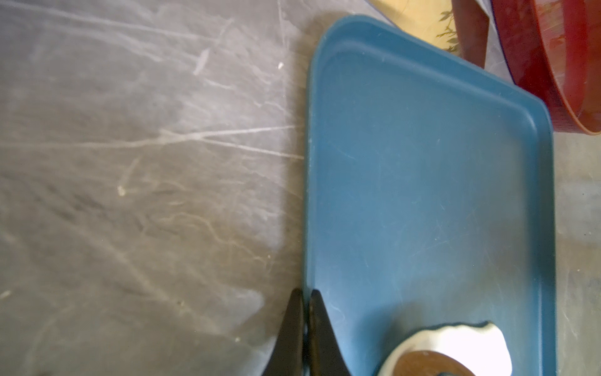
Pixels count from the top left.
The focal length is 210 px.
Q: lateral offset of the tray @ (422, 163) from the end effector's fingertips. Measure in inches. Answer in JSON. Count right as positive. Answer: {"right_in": 3.1}
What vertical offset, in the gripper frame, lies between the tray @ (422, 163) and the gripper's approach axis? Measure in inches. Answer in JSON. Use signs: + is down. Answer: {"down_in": -1.5}
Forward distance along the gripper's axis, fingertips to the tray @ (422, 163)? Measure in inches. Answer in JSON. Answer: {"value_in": 2.5}
